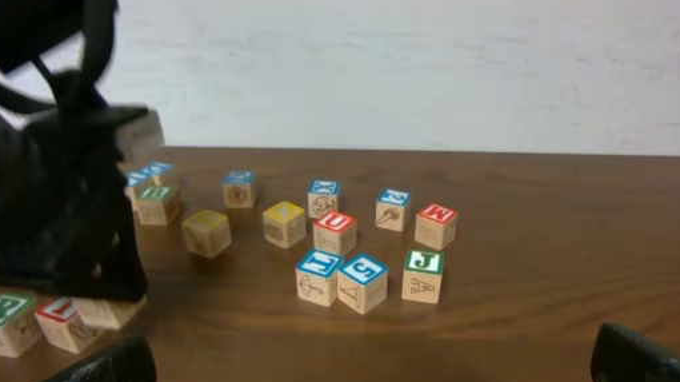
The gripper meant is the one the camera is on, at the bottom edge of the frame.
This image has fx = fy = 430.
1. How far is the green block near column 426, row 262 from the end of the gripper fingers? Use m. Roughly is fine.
0.26m.
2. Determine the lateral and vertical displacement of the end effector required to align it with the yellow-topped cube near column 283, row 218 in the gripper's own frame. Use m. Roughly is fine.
Shift 0.08m left and 0.10m down.
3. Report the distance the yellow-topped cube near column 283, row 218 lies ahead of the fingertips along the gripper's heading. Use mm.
Looks like 294mm.
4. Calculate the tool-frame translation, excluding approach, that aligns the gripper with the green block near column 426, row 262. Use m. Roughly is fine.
The gripper should go 0.05m right and 0.11m down.
